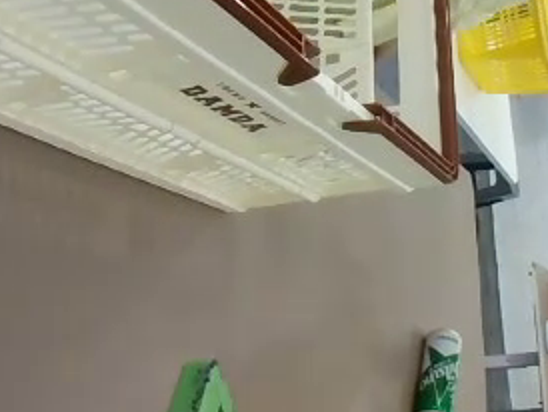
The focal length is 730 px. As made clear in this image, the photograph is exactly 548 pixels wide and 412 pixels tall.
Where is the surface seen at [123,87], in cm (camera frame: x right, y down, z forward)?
(-8.0, -6.1, 37.1)

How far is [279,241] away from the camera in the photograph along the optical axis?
2.301 ft

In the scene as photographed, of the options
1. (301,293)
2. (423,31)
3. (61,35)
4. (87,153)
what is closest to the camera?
(61,35)

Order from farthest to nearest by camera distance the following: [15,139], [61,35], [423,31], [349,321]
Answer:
1. [349,321]
2. [423,31]
3. [15,139]
4. [61,35]

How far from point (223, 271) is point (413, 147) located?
236 millimetres

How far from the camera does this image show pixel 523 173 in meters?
4.61

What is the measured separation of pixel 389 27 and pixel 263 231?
22.1cm

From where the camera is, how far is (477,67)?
1.48 metres

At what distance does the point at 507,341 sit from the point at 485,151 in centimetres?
325.5

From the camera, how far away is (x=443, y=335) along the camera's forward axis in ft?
3.29

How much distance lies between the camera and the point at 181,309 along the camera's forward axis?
0.56m

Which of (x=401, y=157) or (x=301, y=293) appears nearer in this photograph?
(x=401, y=157)

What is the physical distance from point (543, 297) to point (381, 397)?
6.608 ft

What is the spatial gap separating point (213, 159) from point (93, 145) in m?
0.08

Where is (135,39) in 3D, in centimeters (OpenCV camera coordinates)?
(-6.4, -7.4, 31.8)

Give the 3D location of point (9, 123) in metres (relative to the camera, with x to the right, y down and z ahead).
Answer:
(-0.162, -0.048, 0.421)

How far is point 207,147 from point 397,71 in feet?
0.74

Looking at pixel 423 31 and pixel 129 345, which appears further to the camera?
pixel 423 31

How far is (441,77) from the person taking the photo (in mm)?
557

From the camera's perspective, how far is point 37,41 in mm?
323

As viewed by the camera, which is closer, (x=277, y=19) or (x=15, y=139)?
(x=277, y=19)

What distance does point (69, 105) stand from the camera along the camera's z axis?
0.40 metres

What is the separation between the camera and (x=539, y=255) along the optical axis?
445.1 centimetres
